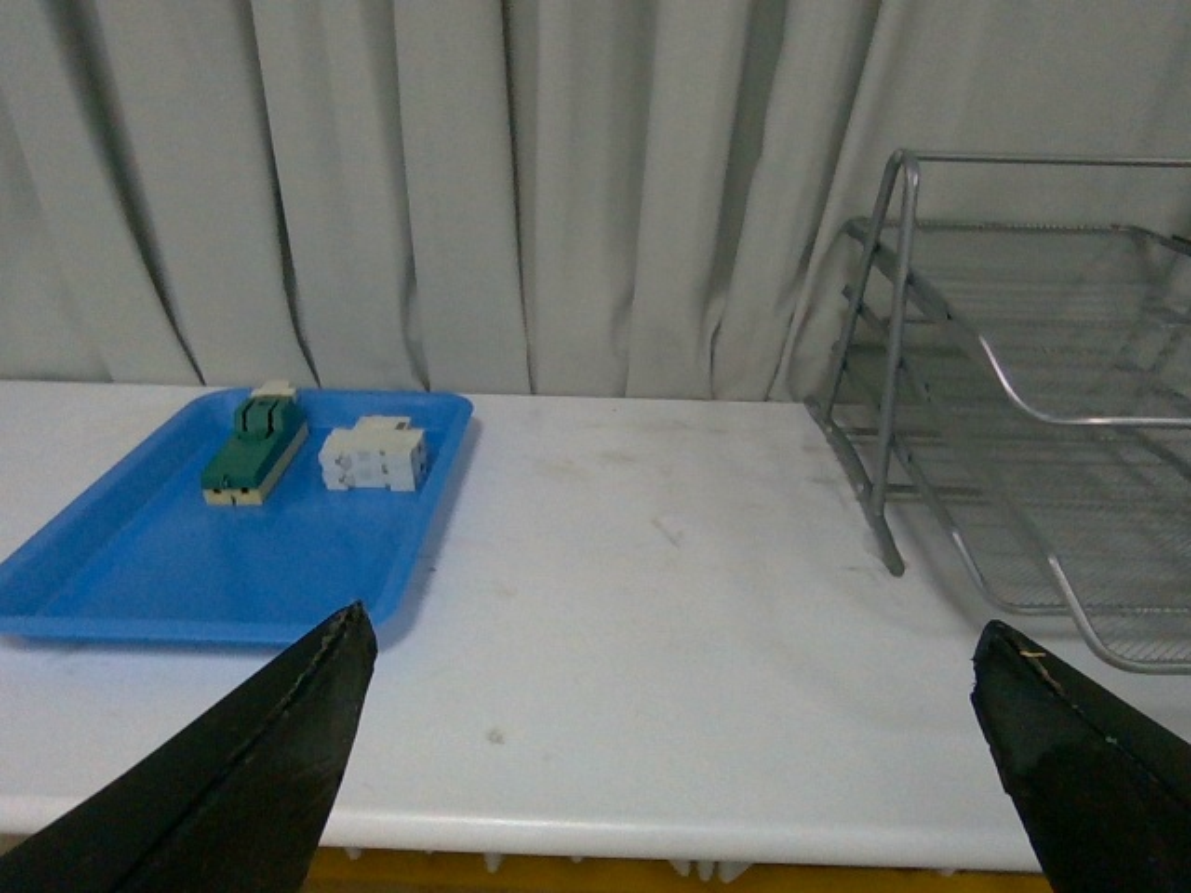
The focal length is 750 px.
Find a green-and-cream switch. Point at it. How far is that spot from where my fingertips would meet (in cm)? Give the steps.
Where the fingertips would meet: pixel (660, 614), depth ≈ 10.2 cm
Green-and-cream switch: pixel (250, 453), depth ≈ 60.5 cm
Forward = object depth - fingertip depth = 60.5 - 10.2 = 50.3 cm
Right of the fingertips ≈ -29.1 cm
Down from the fingertips ≈ -2.5 cm
Straight-line distance = sqrt(forward^2 + right^2 + down^2) = sqrt(50.3^2 + (-29.1)^2 + (-2.5)^2) = 58.2 cm
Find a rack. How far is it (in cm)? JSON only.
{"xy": [1013, 402], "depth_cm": 40.2}
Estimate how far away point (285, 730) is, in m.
0.077
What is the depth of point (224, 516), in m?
0.581
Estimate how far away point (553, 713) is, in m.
0.420
